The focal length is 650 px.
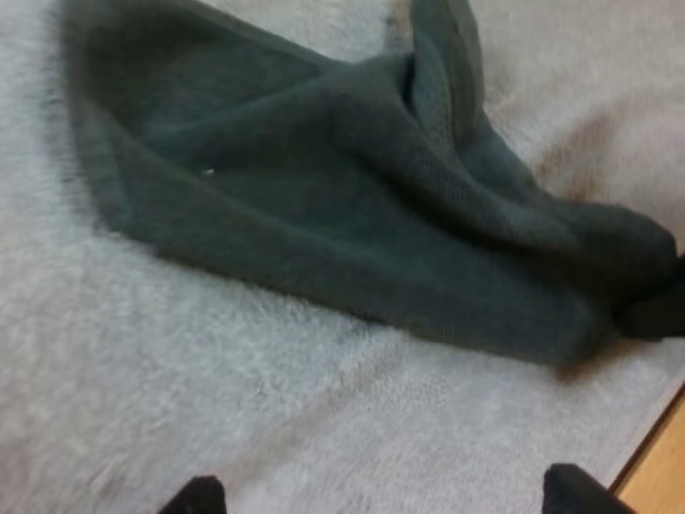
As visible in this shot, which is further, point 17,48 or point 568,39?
point 568,39

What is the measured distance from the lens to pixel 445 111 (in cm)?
35.8

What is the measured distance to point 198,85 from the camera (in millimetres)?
322

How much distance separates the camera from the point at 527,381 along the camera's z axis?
14.34 inches

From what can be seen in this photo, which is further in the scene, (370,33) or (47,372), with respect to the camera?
(370,33)

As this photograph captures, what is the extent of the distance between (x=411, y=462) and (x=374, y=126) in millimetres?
172

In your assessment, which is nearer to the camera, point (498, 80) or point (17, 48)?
point (17, 48)

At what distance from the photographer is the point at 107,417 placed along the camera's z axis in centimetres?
27.3

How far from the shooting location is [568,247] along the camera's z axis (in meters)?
0.367

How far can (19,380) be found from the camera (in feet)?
0.867

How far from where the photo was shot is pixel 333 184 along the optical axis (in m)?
0.344

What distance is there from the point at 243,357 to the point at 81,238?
3.48 inches

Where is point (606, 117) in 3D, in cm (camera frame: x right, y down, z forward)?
(16.9, -10.1, 44.3)

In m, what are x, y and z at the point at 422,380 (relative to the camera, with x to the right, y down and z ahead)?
(0.035, 0.059, 0.337)

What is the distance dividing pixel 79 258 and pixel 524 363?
237 millimetres

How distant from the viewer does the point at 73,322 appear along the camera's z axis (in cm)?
27.8

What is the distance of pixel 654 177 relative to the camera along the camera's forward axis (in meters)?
0.450

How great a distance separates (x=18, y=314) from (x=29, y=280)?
15mm

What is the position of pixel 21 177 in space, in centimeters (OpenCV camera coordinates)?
(-14.5, -3.9, 28.6)

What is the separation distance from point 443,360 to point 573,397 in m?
0.086

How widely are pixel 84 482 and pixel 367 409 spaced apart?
0.425 ft
